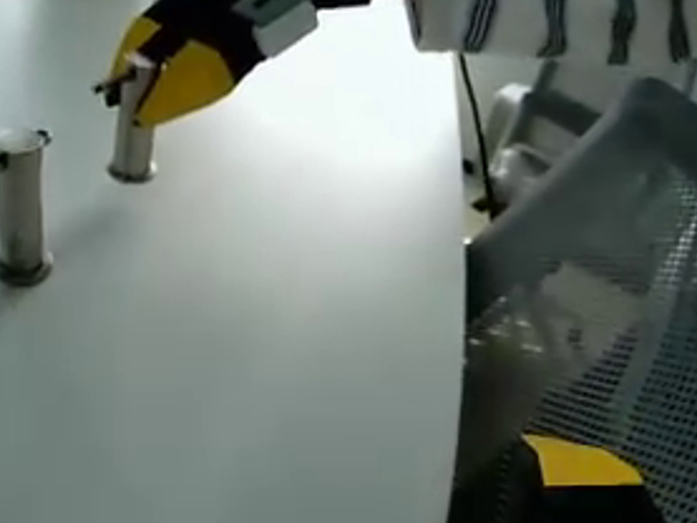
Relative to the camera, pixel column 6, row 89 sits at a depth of 31.9 centimetres.
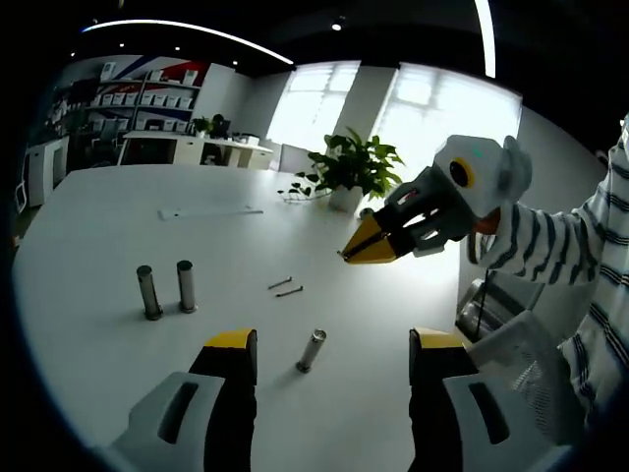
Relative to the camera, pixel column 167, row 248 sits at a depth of 28.0 centimetres.
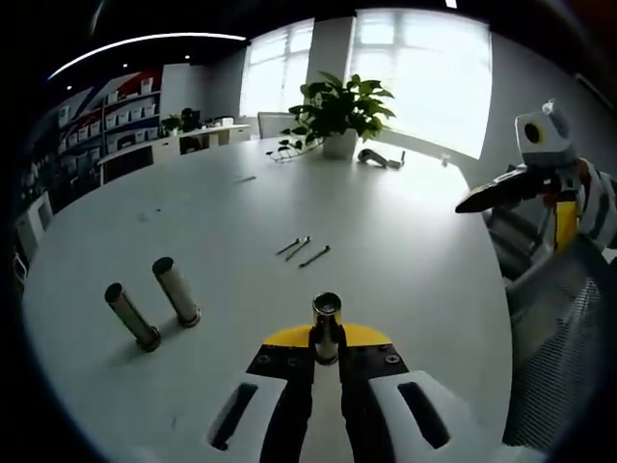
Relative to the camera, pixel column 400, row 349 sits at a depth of 15.1 centimetres.
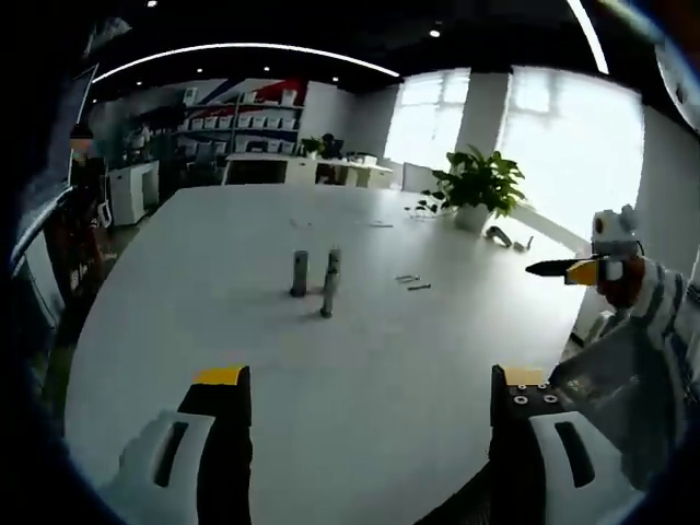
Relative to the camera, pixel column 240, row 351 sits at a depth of 20.4 centimetres.
